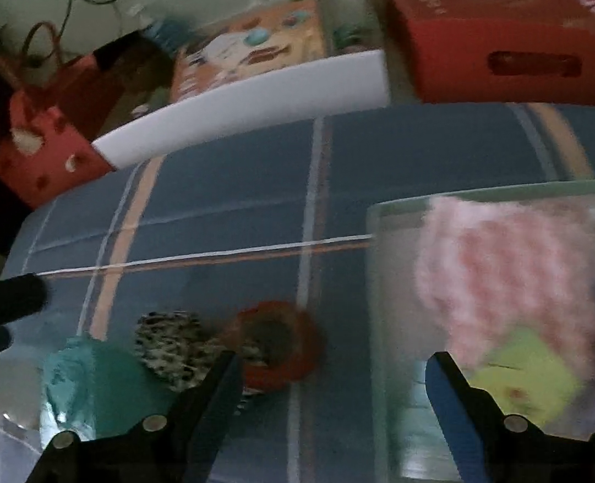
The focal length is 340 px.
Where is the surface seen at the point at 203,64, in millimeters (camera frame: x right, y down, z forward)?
(-143, -261, 437)

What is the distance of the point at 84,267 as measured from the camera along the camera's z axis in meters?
0.330

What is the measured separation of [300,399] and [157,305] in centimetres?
14.9

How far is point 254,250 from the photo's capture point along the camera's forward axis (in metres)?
0.266

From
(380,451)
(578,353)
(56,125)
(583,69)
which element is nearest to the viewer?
(578,353)

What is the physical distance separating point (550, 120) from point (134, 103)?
0.551 metres

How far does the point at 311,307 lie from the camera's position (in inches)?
8.90

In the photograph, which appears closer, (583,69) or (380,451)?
(380,451)

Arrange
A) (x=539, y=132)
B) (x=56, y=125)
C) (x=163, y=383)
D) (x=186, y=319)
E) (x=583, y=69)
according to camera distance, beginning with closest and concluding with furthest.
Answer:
1. (x=163, y=383)
2. (x=186, y=319)
3. (x=539, y=132)
4. (x=583, y=69)
5. (x=56, y=125)

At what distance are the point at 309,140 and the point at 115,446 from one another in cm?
29.7

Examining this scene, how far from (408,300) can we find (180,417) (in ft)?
0.531

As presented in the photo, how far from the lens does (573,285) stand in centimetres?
12.3

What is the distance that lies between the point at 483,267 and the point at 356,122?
0.707 feet

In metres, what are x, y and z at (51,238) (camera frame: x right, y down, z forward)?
(-0.354, -0.012, 0.392)

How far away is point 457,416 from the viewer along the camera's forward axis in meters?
0.076

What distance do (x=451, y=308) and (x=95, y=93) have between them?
55.7 centimetres

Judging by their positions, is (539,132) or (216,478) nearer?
(216,478)

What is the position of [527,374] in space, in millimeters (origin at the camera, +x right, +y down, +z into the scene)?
(100, 57, 114)

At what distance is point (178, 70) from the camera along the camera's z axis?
456mm

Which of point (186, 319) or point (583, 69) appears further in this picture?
point (583, 69)

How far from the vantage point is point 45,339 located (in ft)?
0.976

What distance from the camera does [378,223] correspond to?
8.51 inches

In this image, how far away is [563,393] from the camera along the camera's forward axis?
0.348 feet
